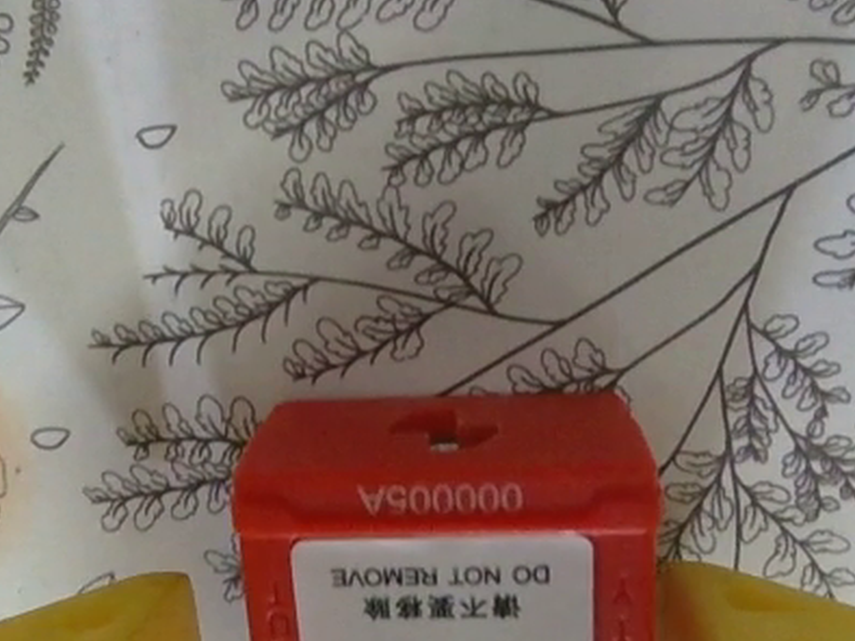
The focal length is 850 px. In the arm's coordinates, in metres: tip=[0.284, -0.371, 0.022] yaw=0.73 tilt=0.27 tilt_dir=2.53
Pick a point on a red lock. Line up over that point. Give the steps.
Red lock: at (451, 553)
Spot straight below the gripper: (419, 608)
Gap right in the picture ≈ 0.003 m
Gap up in the picture ≈ 0.016 m
Picture right, in the arm's axes = (cos(yaw), sin(yaw)) = (cos(0.73), sin(0.73)) = (0.745, 0.667)
Picture up, in the arm's axes = (-sin(yaw), cos(yaw)) = (-0.667, 0.745)
Move = gap right · picture right + gap up · picture up = 0.003 · (0.745, 0.667) + 0.016 · (-0.667, 0.745) = (-0.008, 0.014) m
New position = tip + move = (0.284, -0.371) + (-0.008, 0.014) = (0.276, -0.357) m
Distance to move = √((-0.008)² + 0.014²) = 0.016 m
Lined up before moving (within 0.02 m)? 0.016 < 0.02, so yes
